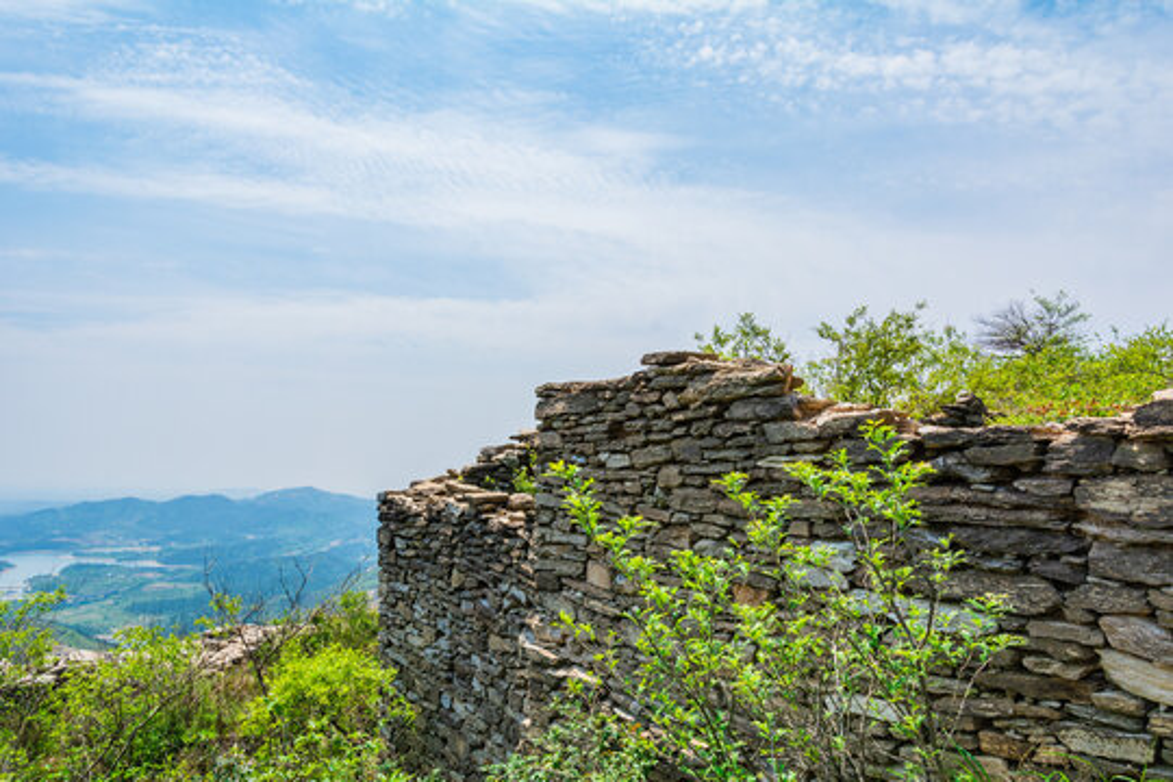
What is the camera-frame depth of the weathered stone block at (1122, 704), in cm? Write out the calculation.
Edge pixels: (1090, 696), (1146, 709)
True size parallel to the image plane: about 25.3 cm
Apparent size = sqrt((1146 - 1090)^2 + (709 - 696)^2) = 57 px
Focal length: about 650 px
Distance = focal length * true size / apparent size = 650 * 25.3 / 57 = 288.5 cm
